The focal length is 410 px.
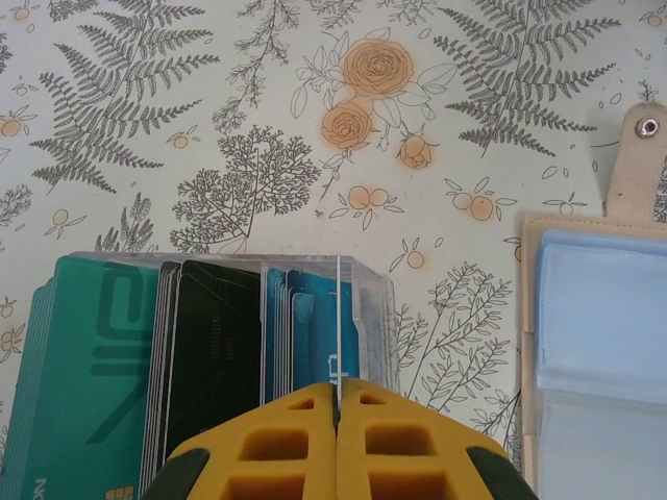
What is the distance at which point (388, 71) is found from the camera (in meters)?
0.23

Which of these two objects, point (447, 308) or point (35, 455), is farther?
point (447, 308)

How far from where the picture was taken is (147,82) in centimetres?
23.5

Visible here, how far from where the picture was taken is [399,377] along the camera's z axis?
0.604ft

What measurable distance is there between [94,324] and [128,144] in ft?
0.42

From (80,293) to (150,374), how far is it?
3.5cm

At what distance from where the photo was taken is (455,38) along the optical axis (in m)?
0.23

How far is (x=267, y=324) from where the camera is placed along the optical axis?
140 millimetres

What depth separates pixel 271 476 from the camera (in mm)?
58

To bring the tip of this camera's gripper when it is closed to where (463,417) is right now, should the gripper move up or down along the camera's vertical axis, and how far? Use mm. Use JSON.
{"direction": "down", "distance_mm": 38}

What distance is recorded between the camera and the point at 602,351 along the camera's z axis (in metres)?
0.18

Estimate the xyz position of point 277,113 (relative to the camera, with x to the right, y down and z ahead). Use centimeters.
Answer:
(-2.8, -7.5, 22.5)

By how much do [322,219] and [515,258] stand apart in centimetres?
9.6

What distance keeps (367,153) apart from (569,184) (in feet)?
0.34

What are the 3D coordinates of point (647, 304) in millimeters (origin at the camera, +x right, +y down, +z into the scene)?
(142, 24, 181)

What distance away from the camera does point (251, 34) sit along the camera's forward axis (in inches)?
9.48

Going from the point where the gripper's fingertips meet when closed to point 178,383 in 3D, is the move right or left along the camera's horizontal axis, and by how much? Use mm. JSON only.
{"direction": "left", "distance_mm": 49}

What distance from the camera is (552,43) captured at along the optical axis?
230 mm

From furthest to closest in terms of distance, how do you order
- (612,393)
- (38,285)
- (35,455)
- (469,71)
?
(469,71) > (38,285) > (612,393) > (35,455)

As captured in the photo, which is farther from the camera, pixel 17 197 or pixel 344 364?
pixel 17 197

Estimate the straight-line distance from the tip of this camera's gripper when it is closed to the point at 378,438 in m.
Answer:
0.02

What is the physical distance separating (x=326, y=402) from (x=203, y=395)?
2.69 inches

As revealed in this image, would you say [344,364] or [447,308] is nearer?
[344,364]

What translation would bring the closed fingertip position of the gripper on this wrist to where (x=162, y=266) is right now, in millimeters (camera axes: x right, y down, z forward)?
(-59, -29, 46)

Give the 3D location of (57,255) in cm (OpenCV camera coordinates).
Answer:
(-13.9, 0.3, 20.8)

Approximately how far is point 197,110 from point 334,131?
7.8cm

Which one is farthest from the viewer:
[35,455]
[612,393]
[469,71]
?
[469,71]
